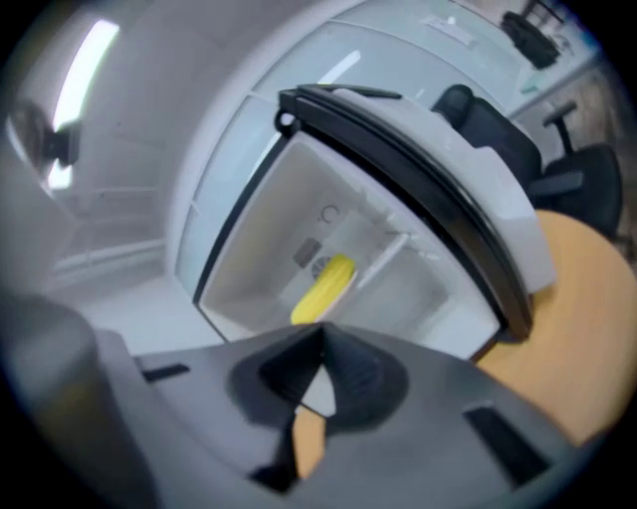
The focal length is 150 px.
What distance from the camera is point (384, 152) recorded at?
111mm

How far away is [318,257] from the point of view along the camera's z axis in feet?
1.277

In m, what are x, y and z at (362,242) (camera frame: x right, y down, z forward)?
(0.103, -0.022, 0.356)

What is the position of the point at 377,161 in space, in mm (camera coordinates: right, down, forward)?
(52, -82, 120)

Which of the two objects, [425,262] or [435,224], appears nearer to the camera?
[435,224]

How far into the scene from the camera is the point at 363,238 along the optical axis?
354 millimetres

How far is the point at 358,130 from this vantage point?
111 millimetres

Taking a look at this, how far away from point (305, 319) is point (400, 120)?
29.5 centimetres

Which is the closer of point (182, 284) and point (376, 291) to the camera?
point (376, 291)

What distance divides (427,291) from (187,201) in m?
1.758

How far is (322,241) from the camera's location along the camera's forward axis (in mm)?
382

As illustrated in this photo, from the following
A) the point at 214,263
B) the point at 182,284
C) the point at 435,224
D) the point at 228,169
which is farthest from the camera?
the point at 182,284

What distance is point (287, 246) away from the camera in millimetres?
403

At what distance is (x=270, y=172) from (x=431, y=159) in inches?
7.12

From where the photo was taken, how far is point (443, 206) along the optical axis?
10.7 cm

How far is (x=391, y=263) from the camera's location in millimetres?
342

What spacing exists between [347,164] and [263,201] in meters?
0.128

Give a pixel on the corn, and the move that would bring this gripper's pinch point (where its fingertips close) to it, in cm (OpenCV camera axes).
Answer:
[323, 287], offset (1.2, 0.6, 12.9)
